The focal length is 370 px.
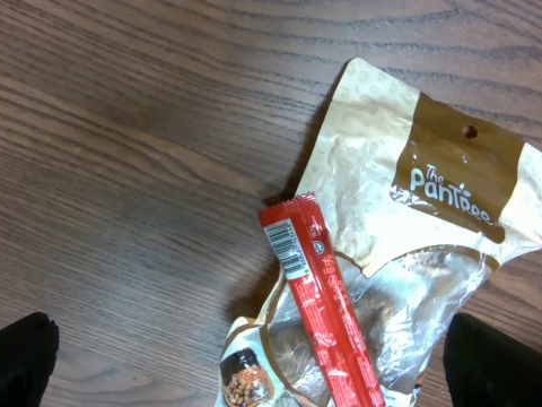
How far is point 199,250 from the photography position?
22.5cm

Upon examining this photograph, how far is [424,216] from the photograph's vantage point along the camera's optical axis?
7.87 inches

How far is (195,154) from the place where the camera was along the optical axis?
0.208 metres

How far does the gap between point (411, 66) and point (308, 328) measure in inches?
6.06

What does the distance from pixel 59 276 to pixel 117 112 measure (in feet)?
0.370

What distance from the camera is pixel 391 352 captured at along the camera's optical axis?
216 millimetres

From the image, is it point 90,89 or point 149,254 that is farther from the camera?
point 149,254

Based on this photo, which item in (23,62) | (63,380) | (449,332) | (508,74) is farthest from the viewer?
(63,380)

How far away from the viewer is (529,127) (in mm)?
217

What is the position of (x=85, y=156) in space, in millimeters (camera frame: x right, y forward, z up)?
(-107, 204, 27)

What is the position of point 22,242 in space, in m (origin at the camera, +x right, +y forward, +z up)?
(-0.155, 0.216, -0.024)

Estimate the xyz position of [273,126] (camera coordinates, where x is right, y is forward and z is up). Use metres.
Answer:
(0.001, 0.207, 0.043)

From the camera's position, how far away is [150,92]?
19.6 cm

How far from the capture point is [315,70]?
0.656ft

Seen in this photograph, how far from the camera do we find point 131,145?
8.02 inches

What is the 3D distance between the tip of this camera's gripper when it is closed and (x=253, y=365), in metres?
0.134

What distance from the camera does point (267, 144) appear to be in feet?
0.687

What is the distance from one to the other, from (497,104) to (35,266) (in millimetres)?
291

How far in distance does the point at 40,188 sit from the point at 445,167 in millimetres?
230

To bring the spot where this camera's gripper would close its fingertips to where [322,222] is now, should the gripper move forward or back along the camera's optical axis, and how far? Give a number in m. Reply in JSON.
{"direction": "forward", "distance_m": 0.107}

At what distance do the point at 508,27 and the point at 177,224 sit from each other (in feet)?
0.690

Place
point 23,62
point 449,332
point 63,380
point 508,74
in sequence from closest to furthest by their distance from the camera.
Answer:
point 449,332
point 23,62
point 508,74
point 63,380

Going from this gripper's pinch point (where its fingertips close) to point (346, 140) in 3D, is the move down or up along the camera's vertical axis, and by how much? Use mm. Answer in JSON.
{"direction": "up", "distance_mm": 67}

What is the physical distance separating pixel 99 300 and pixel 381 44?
0.745ft

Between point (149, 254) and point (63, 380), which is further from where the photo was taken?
point (63, 380)

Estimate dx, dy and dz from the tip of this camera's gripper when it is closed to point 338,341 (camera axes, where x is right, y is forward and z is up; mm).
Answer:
(45, 111, -43)
